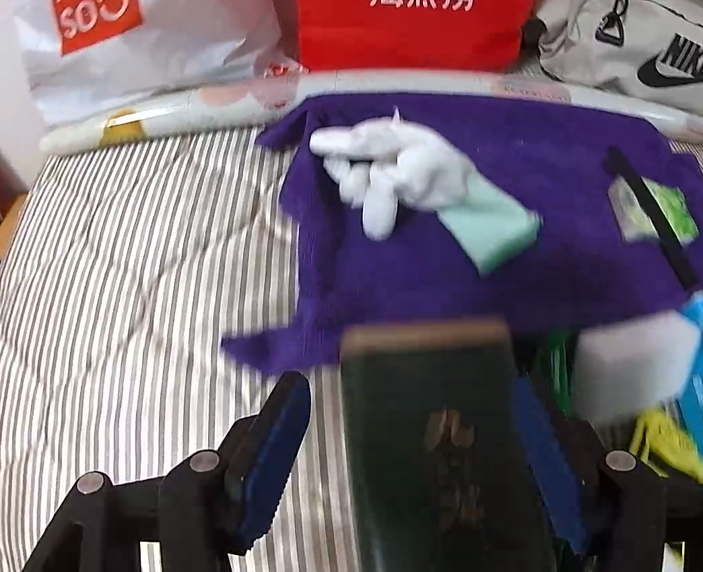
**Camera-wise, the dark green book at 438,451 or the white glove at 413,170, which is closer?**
dark green book

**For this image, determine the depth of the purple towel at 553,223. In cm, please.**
27.8

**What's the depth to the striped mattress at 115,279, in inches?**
10.3

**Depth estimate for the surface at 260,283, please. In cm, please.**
26.1

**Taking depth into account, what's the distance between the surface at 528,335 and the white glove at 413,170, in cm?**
11.4

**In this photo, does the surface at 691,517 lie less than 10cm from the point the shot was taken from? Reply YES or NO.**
YES

